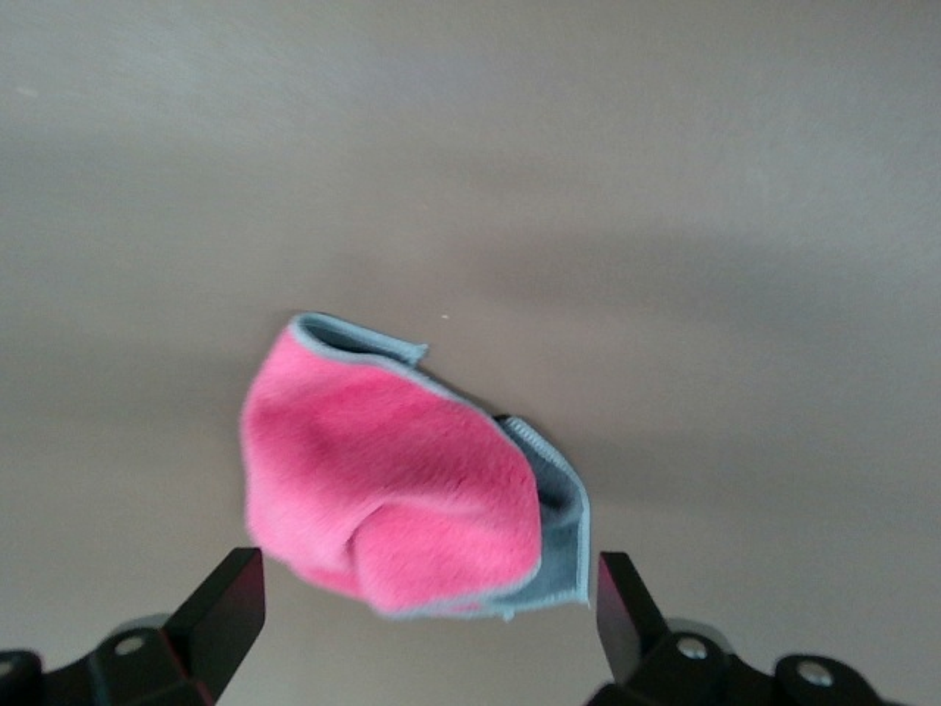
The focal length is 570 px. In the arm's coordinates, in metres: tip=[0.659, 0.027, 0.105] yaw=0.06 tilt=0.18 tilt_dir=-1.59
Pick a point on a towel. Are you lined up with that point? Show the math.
Towel: at (409, 503)
Where the gripper would land: (447, 458)
Error right in the image ≈ -0.014 m
Error up in the image ≈ -0.013 m
Image right, in the arm's axes = (cos(yaw), sin(yaw)) = (cos(0.06), sin(0.06)) = (0.998, 0.060)
Image up, in the arm's axes = (-sin(yaw), cos(yaw)) = (-0.060, 0.998)
Move = error right × image right + error up × image up = -0.014 × (0.998, 0.060) + (-0.013) × (-0.060, 0.998) = (-0.013, -0.014) m
Target = tip + move = (0.659, 0.027) + (-0.013, -0.014) = (0.646, 0.013) m
Distance to move = √((-0.013)² + (-0.014)²) = 0.019 m
Lined up (within 0.02 m)? 0.019 < 0.02, so yes
